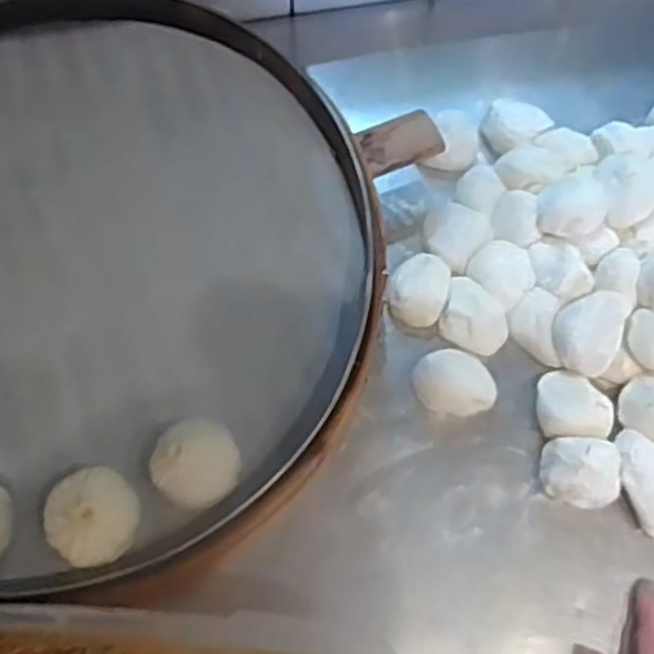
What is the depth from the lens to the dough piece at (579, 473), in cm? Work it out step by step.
Opposite edges: (537, 473), (620, 473)
True span parallel to the image plane ≈ 6.1 cm
Span in pixels = 620 - 537 = 83 px
Focal length ≈ 760 px
Depth = focal length × true span / span in pixels = 760 × 6.1 / 83 = 55.9 cm
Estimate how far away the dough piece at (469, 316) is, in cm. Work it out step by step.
Opposite edges: (443, 309), (508, 336)
True span parallel to the image plane ≈ 5.8 cm
Span in pixels = √((508 - 443)² + (336 - 309)²) = 70 px
Depth = focal length × true span / span in pixels = 760 × 5.8 / 70 = 63.0 cm
